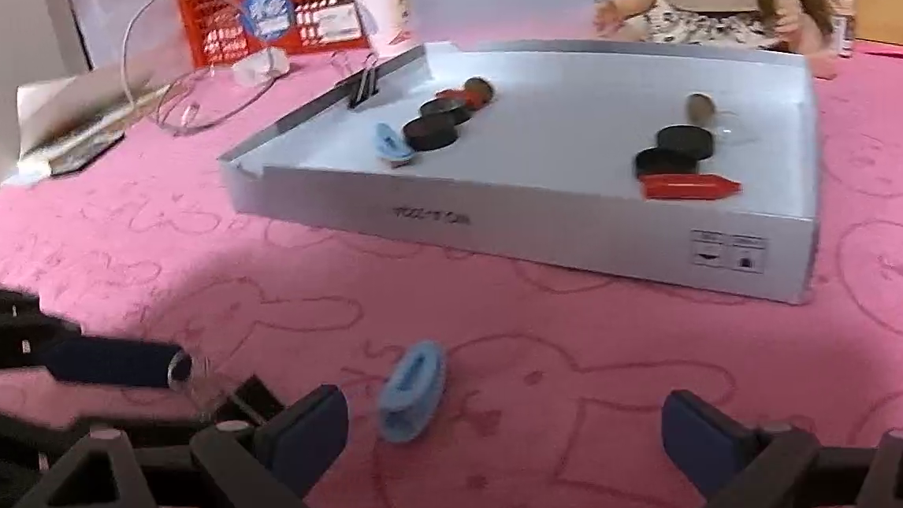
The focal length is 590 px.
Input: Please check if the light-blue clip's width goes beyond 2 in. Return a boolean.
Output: False
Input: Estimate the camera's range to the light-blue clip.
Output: 6.8 in
